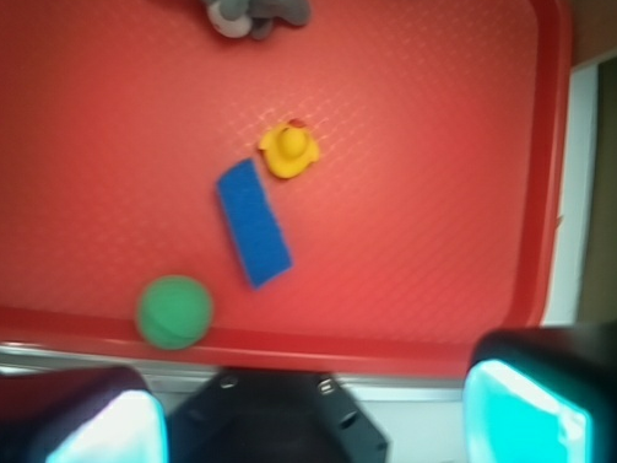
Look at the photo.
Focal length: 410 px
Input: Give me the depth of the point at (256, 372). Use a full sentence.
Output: The point at (256, 372) lies at roughly 24.3 cm from the camera.
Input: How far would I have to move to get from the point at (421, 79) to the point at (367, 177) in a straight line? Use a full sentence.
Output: Measured in 3D, the distance from the point at (421, 79) to the point at (367, 177) is 7.6 cm.
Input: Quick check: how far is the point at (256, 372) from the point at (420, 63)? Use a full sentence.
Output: The Euclidean distance from the point at (256, 372) to the point at (420, 63) measures 22.4 cm.
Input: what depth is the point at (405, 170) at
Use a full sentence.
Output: Measured from the camera, the point at (405, 170) is 26.7 cm away.
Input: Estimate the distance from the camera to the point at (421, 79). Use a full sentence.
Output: The point at (421, 79) is at a depth of 26.5 cm.
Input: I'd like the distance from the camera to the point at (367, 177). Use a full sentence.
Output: From the lens, the point at (367, 177) is about 26.3 cm away.
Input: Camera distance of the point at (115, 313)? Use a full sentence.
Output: Along the camera's viewing axis, the point at (115, 313) is 24.1 cm out.
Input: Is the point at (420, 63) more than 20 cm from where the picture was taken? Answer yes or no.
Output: Yes
